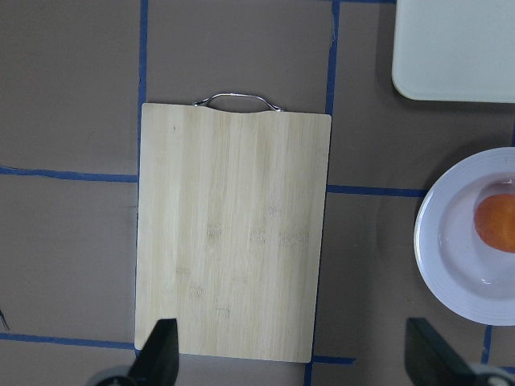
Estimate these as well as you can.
Estimate the vertical offset, in the tool frame, from the end-effector axis to the cutting board @ (233,181).
1.5 in up.
Which way should I jog the tool to line it up with the cutting board @ (233,181), left or right?
Left.
From the tips of the fingers, how far is it to the round plate @ (467,273)?
About 16.5 in.
How far away from the viewer does the cutting board @ (233,181) sit?
About 19.2 in.
